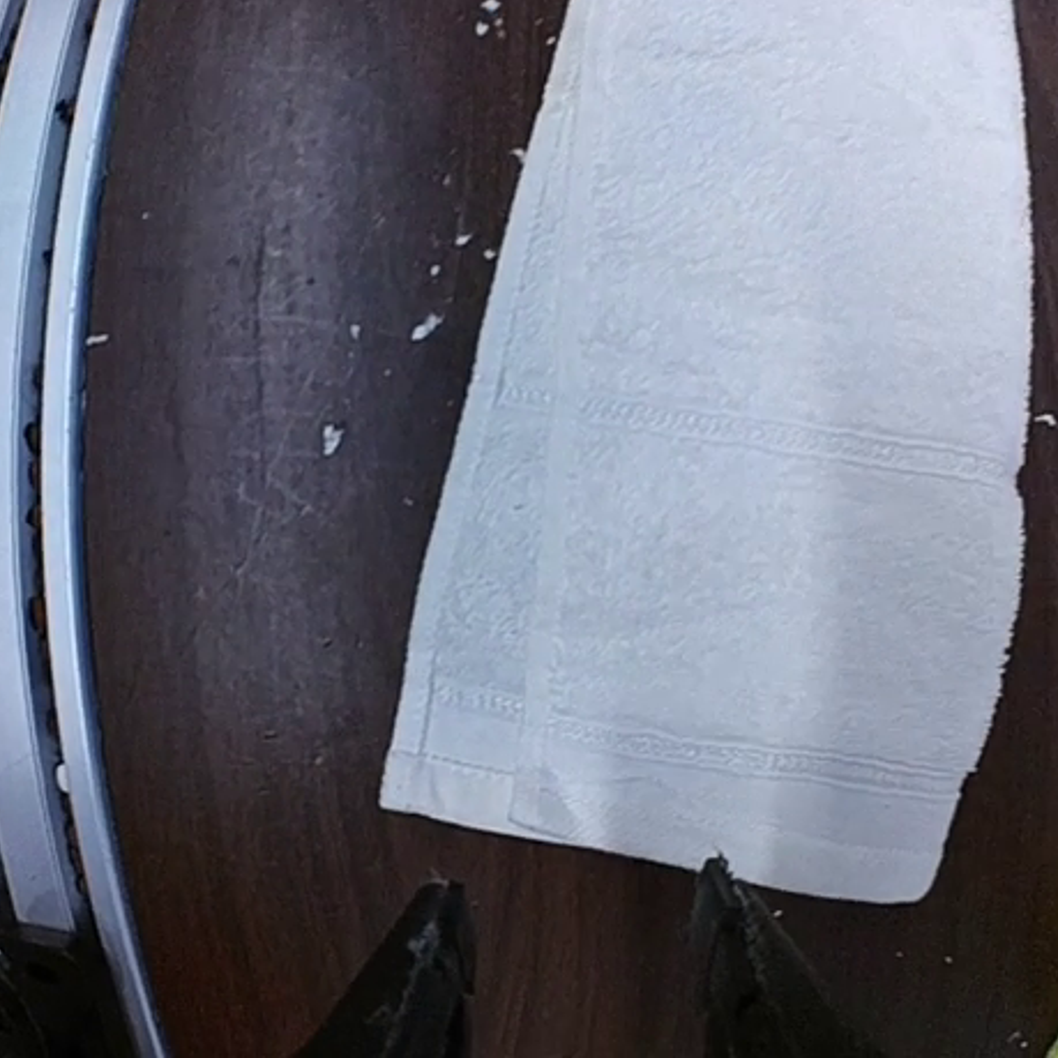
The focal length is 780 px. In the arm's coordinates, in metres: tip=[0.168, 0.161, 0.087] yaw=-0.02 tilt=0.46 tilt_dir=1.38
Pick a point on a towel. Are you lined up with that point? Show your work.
Towel: pixel (713, 614)
Where the gripper would land: (555, 755)
Gap right in the picture: about 0.035 m
Gap up in the picture: about 0.032 m
Picture right, in the arm's axes = (cos(yaw), sin(yaw)) = (cos(-0.02), sin(-0.02)) = (1.000, -0.020)
Picture up, in the arm's axes = (-sin(yaw), cos(yaw)) = (0.020, 1.000)
Move = gap right * picture right + gap up * picture up = 0.035 * (1.000, -0.020) + 0.032 * (0.020, 1.000) = (0.036, 0.031) m
Goal = tip + move = (0.168, 0.161) + (0.036, 0.031) = (0.204, 0.192) m
Length of the move = sqrt(0.036^2 + 0.031^2) = 0.048 m
Lined up (within 0.02 m)? 0.048 >= 0.02, so no
